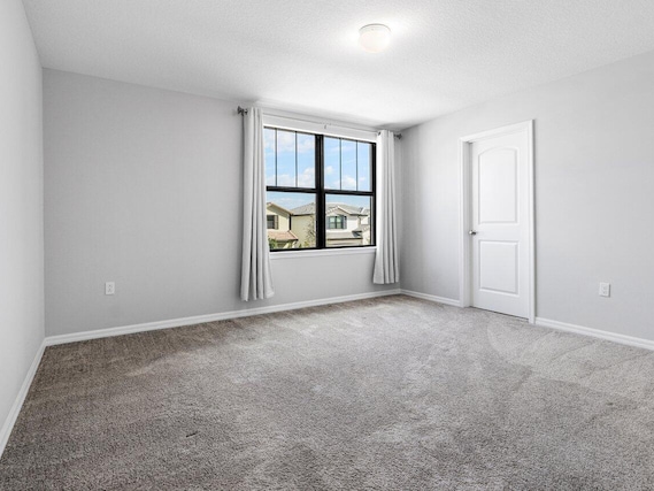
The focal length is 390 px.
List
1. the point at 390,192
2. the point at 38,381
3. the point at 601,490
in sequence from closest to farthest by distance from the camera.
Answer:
the point at 601,490 → the point at 38,381 → the point at 390,192

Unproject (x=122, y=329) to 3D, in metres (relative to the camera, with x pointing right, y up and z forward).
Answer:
(-1.93, -0.79, 3.69)

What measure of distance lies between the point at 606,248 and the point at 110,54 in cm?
447

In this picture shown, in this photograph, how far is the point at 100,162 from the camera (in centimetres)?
358

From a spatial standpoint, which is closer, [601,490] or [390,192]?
[601,490]

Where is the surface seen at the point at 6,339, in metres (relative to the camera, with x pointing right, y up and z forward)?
(-1.60, -0.47, 1.95)

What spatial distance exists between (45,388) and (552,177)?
4.43 metres

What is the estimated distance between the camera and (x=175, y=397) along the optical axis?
7.53 feet

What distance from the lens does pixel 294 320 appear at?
164 inches

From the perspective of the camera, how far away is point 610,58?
10.6 feet

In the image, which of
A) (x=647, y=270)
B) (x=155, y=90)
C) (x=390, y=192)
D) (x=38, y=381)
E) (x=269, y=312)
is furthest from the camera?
(x=390, y=192)

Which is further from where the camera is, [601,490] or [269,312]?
[269,312]

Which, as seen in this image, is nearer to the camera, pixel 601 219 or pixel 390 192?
pixel 601 219

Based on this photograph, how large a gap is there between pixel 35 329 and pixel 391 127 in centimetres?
457

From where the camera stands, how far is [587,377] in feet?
8.34

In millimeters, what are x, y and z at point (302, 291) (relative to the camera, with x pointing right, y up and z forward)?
(-299, -569, 4837)

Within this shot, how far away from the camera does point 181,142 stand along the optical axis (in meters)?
3.98

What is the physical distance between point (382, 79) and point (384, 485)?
3355 millimetres

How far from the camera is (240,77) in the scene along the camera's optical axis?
11.9 feet

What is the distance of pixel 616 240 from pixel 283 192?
3.39 meters

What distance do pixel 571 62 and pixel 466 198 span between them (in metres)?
1.74

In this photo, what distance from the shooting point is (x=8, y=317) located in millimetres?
2013

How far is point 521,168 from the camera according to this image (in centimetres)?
410
